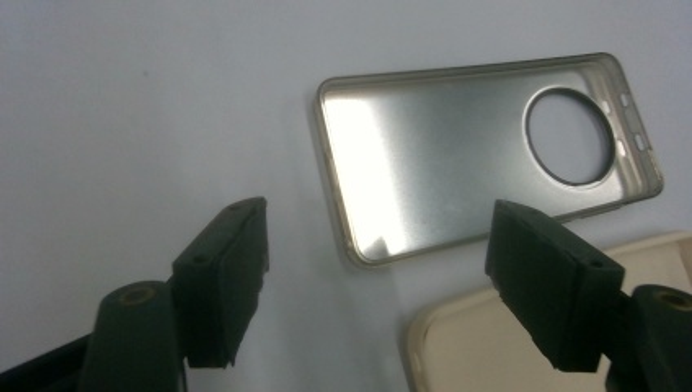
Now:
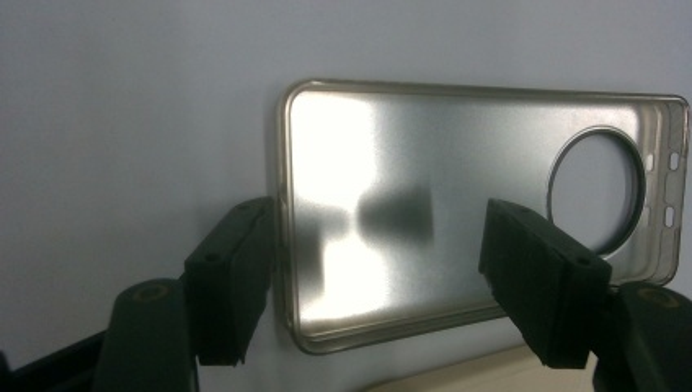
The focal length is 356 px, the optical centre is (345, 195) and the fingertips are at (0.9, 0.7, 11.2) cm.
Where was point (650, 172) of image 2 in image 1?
[609, 113]
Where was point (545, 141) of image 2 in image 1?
[511, 104]
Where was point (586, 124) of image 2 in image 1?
[539, 88]
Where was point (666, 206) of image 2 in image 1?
[634, 135]
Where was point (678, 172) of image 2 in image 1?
[630, 107]
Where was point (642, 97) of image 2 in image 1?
[575, 58]
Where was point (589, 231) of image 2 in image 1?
[579, 168]
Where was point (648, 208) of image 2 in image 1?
[620, 140]
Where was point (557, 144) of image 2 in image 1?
[521, 106]
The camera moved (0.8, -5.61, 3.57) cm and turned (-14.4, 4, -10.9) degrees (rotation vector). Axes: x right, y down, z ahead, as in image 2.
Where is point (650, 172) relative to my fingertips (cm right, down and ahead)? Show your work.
In image 1: (609, 113)
Lens distortion: small
With the camera's turn undone = (609, 113) rotated by (14.4, -4, 10.9) degrees = (609, 71)
Parallax in y = 71 - 172 = -101 px
Pixels from centre = 71 - 195 = -124 px
Depth = (focal length * move down - pixels from centre * move ahead) / parallax = (356 * (-5.61) - (-124) * 3.57) / (-101) = (-1997.16 - (-442.68)) / (-101) = -1554.48 / (-101) = 15.4 cm
Right of the camera = (x - centre x) * depth / focal length = (650 - 345) * 15.4 / 356 = 13.2 cm
Down from the camera = (y - centre y) * depth / focal length = (172 - 195) * 15.4 / 356 = -1.0 cm
Offset = (right, down, depth) - fingertips = (13.2, -1.0, 15.4) - (0.9, 0.7, 11.2) = (12.3, -1.7, 4.2) cm
Between the fingers? no
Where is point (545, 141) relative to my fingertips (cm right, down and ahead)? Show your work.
In image 1: (511, 104)
Lens distortion: small
With the camera's turn undone = (511, 104) rotated by (14.4, -4, 10.9) degrees = (518, 40)
Parallax in y = 40 - 141 = -101 px
Pixels from centre = 40 - 195 = -155 px
Depth = (focal length * move down - pixels from centre * move ahead) / parallax = (356 * (-5.61) - (-155) * 3.57) / (-101) = (-1997.16 - (-553.35)) / (-101) = -1443.81 / (-101) = 14.3 cm
Right of the camera = (x - centre x) * depth / focal length = (545 - 345) * 14.3 / 356 = 8.0 cm
Down from the camera = (y - centre y) * depth / focal length = (141 - 195) * 14.3 / 356 = -2.2 cm
Offset = (right, down, depth) - fingertips = (8.0, -2.2, 14.3) - (0.9, 0.7, 11.2) = (7.1, -2.9, 3.1) cm
Between the fingers? no
